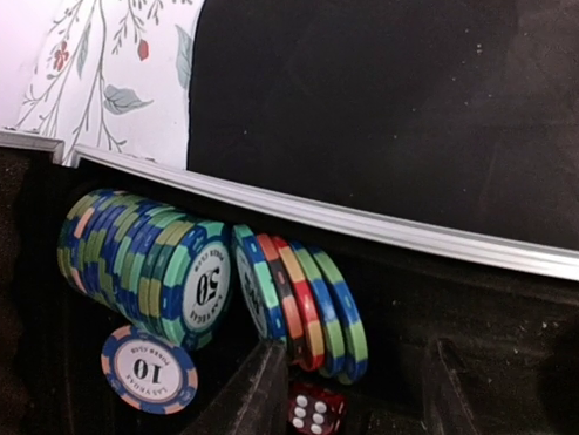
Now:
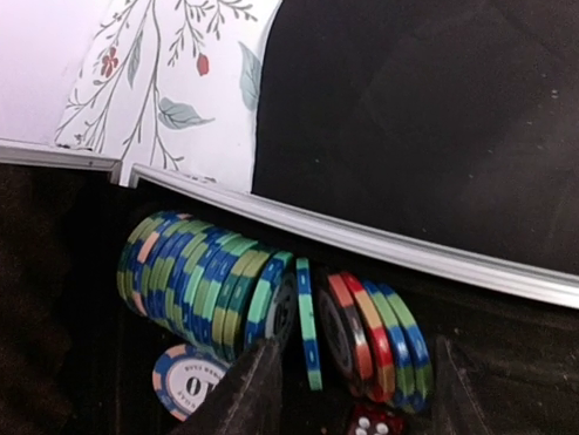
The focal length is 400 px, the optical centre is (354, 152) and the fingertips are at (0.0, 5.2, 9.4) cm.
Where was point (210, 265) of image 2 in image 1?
[136, 236]
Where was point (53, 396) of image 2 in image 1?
[9, 384]
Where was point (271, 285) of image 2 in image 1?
[189, 250]
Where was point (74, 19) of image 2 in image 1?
[28, 17]
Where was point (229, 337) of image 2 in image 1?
[154, 307]
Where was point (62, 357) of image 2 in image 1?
[16, 342]
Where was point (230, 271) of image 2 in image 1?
[154, 241]
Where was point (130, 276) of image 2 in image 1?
[68, 252]
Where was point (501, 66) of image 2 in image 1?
[422, 24]
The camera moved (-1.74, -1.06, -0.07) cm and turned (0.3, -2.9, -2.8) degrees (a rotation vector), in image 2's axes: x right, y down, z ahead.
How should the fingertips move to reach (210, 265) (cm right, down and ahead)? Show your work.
Same point in image 1: (136, 236)
Lens distortion: too large to triangulate
Depth ≈ 10.4 cm
Right of the camera ≈ -4.0 cm
Down from the camera ≈ 3.2 cm
From the fingertips = (right, down, depth) - fingertips = (-4.0, 3.2, 10.4) - (0.0, 5.2, 9.4) = (-4.0, -2.0, 1.0) cm
Between the fingers? no
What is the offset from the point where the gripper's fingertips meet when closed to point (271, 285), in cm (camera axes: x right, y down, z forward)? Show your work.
Same point in image 1: (189, 250)
Lens distortion: too large to triangulate
Depth ≈ 9.8 cm
Right of the camera = (x - centre x) · depth / focal length = (271 - 354) · 9.8 / 400 = -2.0 cm
Down from the camera = (y - centre y) · depth / focal length = (285 - 152) · 9.8 / 400 = 3.3 cm
From the fingertips = (right, down, depth) - fingertips = (-2.0, 3.3, 9.8) - (0.0, 5.2, 9.4) = (-2.0, -1.9, 0.4) cm
Between the fingers? maybe
